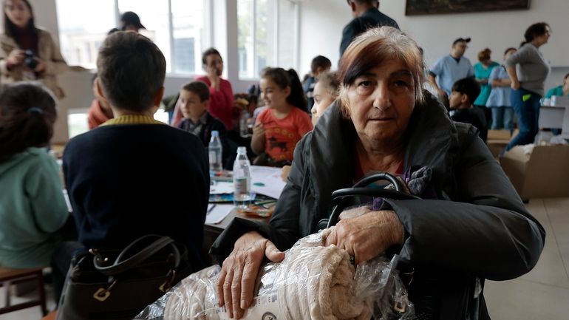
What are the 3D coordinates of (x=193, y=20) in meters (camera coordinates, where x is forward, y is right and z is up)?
(6.92, -1.75, 2.68)

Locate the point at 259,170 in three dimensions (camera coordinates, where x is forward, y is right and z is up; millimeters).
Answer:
(2242, -158, -64)

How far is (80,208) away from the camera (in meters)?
1.21

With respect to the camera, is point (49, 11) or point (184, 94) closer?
point (184, 94)

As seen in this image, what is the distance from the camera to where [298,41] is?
10.9 m

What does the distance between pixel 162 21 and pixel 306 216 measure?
20.8ft

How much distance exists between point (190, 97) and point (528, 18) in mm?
8916

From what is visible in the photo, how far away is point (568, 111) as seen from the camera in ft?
15.0

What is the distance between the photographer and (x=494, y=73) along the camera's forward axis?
7.16 m

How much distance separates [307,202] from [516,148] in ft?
11.3

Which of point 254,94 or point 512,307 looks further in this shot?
point 254,94

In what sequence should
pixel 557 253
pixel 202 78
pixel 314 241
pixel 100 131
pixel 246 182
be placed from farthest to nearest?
pixel 202 78 → pixel 557 253 → pixel 246 182 → pixel 100 131 → pixel 314 241

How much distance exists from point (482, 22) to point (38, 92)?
31.7 feet

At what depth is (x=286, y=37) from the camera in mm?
10500

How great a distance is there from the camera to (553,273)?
7.79ft

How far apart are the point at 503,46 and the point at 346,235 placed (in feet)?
32.3

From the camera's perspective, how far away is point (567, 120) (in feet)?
14.9

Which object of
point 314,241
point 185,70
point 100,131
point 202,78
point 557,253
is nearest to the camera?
point 314,241

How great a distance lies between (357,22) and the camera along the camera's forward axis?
268 cm

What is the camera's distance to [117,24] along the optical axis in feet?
17.9

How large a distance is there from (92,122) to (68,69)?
238 cm

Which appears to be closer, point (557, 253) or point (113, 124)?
point (113, 124)

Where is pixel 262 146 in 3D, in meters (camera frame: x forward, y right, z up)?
(2.76, -0.17, 0.10)
